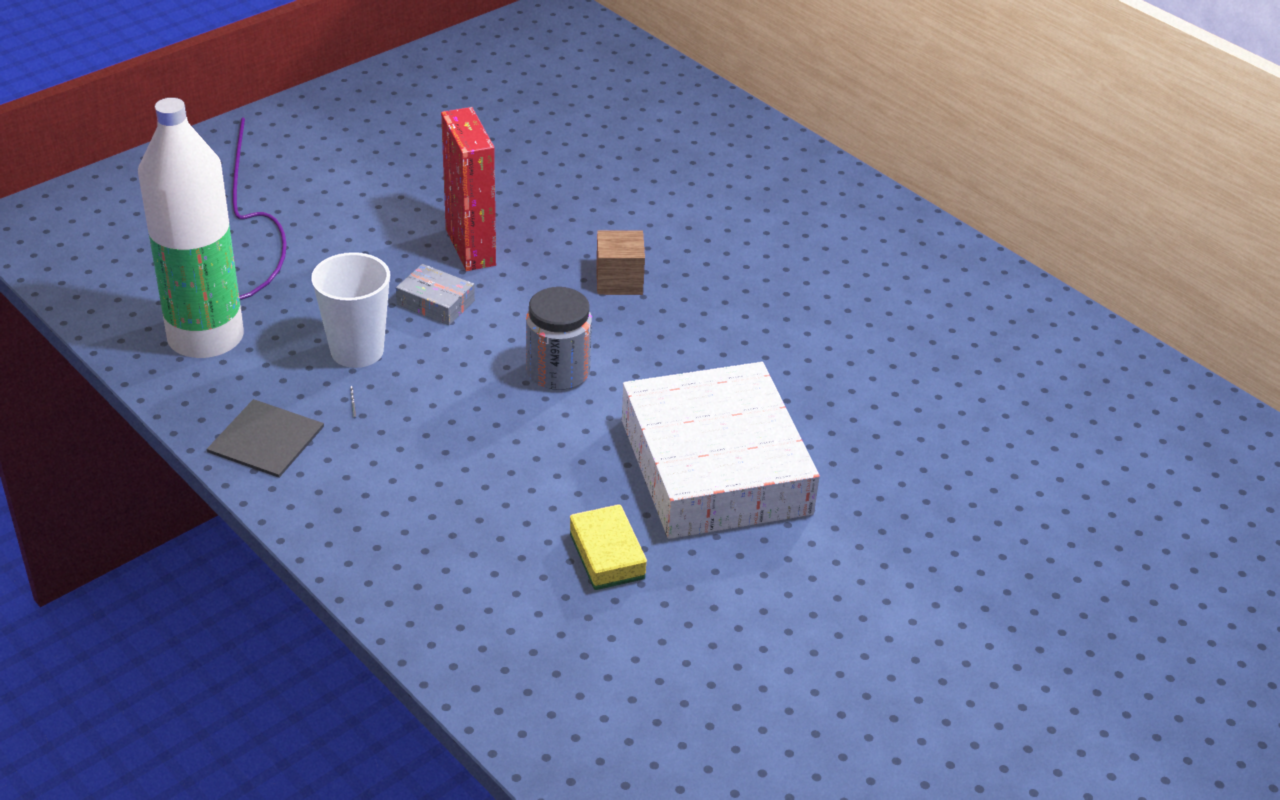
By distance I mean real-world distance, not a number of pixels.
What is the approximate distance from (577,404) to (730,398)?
0.602ft

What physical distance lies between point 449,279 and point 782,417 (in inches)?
18.35

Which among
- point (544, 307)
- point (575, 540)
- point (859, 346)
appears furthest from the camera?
point (859, 346)

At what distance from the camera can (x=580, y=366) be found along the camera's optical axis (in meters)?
2.011

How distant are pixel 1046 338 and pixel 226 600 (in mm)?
1319

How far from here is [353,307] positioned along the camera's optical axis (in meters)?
1.971

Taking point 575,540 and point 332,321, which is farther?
point 332,321

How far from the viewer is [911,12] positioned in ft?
7.297

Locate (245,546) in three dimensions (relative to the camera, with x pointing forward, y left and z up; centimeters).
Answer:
(280.1, 62.3, -23.1)

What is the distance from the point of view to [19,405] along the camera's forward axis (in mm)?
2459

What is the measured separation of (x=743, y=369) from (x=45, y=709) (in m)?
1.219

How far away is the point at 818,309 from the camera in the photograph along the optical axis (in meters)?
2.160

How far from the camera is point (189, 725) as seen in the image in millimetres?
2534

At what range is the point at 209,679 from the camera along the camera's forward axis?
2.598m

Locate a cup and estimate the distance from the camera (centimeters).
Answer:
[353, 306], 197.0 centimeters

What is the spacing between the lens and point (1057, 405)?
6.705 ft

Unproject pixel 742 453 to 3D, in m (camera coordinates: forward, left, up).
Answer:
(1.876, -0.108, -0.057)

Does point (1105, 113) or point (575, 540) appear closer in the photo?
point (575, 540)

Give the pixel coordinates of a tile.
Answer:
(265,438)
